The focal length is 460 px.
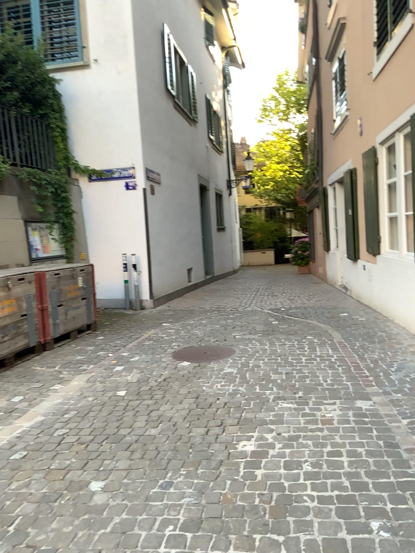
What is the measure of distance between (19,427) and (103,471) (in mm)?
1053

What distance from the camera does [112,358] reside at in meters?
4.85

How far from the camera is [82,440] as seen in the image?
291 centimetres

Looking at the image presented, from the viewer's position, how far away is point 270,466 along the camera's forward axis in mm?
2359

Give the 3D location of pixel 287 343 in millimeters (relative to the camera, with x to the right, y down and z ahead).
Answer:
(870, 786, 4945)

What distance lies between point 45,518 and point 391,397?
2.27m

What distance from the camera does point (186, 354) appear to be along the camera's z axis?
15.6 ft

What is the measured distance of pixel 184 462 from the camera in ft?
8.22

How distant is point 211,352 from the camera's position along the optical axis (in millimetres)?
4801

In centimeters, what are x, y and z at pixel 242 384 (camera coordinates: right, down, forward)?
(29, 92, 372)

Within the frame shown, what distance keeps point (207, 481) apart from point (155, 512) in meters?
0.32

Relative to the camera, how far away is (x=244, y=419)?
301 cm

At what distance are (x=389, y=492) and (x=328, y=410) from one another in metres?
0.95

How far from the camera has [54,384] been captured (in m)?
4.11

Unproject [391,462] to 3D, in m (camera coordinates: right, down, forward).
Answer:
(0.93, 0.96, 2.31)

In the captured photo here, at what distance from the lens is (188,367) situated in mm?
4371
